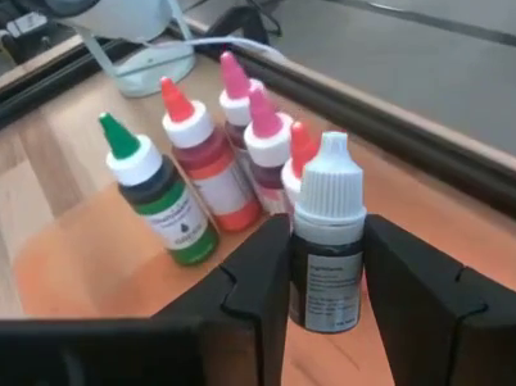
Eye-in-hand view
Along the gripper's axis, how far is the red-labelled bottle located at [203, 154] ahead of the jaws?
0.133 metres.
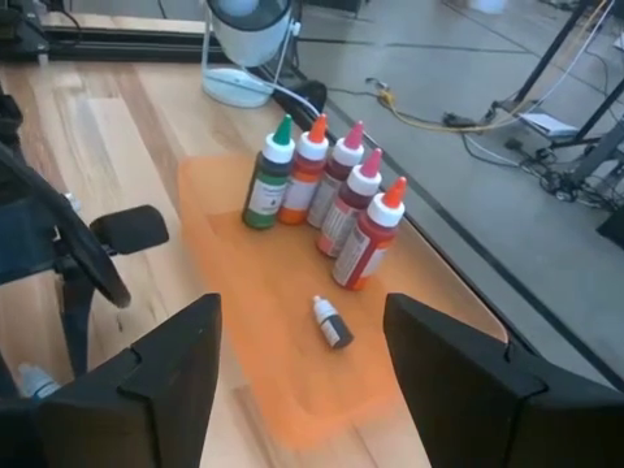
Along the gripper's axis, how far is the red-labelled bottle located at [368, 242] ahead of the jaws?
0.237 metres.
